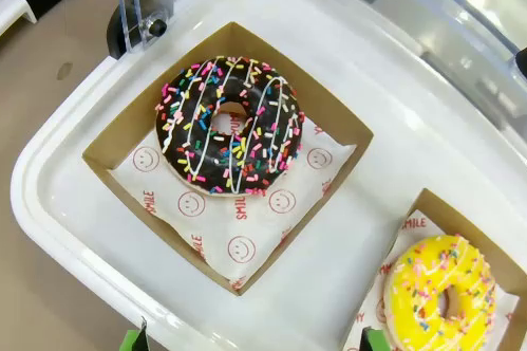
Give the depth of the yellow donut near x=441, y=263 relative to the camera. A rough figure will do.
It's about 23 centimeters away.

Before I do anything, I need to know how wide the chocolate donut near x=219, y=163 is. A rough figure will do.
roughly 9 centimeters

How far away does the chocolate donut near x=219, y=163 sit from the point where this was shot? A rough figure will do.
I'd estimate 22 centimeters.

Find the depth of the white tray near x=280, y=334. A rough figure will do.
The white tray near x=280, y=334 sits about 24 centimeters away.

